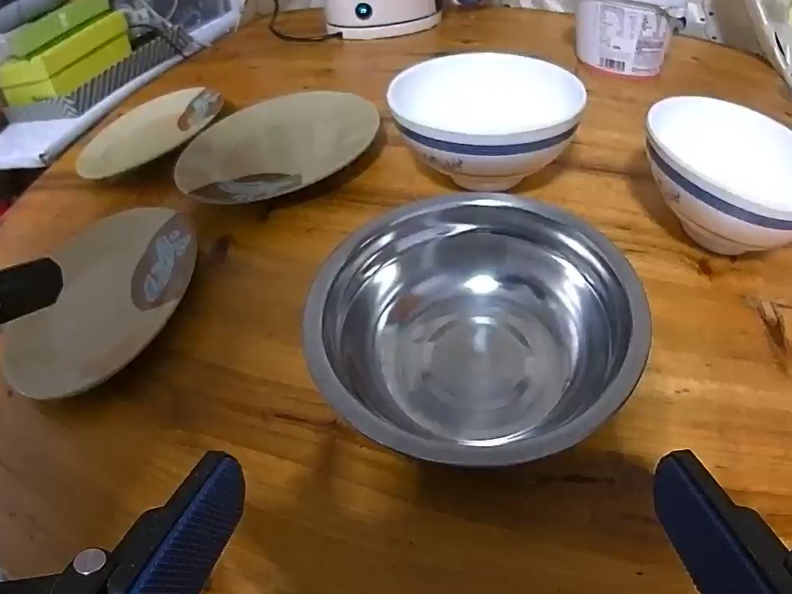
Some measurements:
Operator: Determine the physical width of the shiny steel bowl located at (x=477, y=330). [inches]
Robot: Something like 5.0 inches.
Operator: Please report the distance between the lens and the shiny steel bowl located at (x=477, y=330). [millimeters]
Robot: Estimated at 215 millimeters.
